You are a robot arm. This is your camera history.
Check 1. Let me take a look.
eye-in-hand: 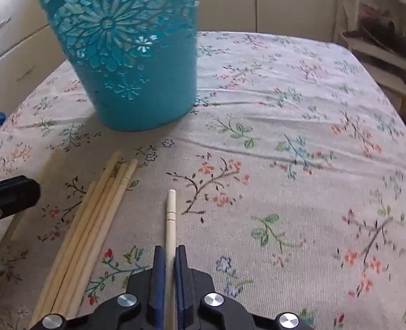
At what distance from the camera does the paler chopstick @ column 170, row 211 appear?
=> 0.144 meters
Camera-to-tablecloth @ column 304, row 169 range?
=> 0.164 meters
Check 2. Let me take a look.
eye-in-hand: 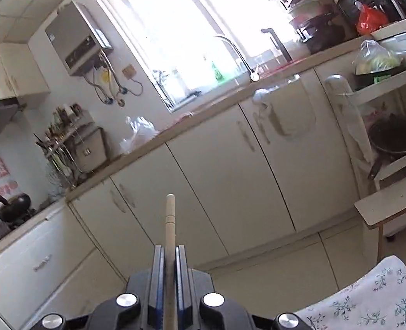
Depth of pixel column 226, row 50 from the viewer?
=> 1.458 meters
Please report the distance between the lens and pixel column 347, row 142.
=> 0.919 meters
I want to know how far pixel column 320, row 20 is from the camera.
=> 1.021 meters
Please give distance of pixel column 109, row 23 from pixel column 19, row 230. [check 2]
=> 1.533 meters
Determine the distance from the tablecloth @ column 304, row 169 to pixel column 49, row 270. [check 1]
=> 0.188 meters
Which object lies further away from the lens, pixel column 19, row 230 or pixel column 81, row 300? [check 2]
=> pixel column 81, row 300
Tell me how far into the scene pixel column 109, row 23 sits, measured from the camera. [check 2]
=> 1.462 meters
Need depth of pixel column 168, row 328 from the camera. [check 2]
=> 0.094 meters
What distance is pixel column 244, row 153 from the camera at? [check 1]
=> 0.178 meters
